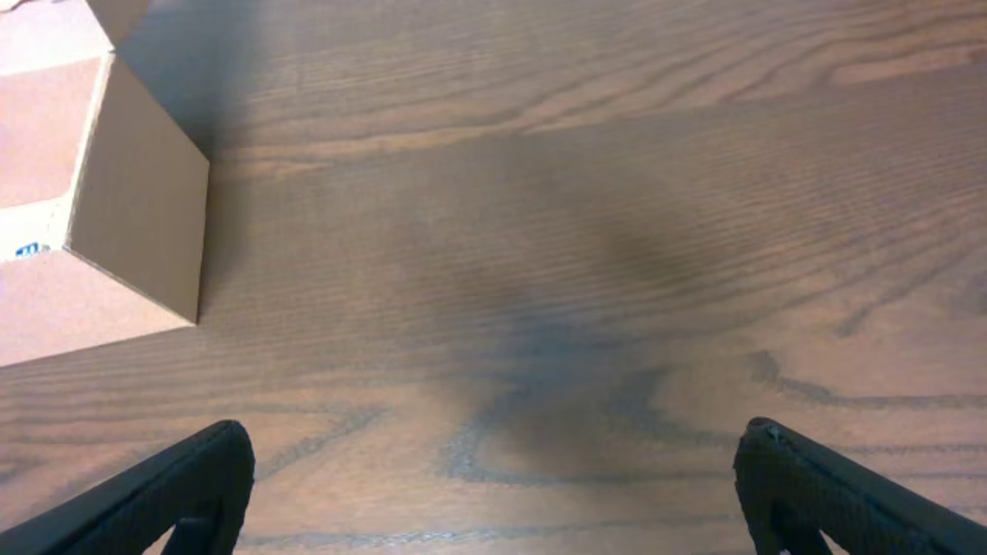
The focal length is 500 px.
Is the box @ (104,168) less than 200 mm away from the gripper tips or not? Reply YES or NO.
Answer: NO
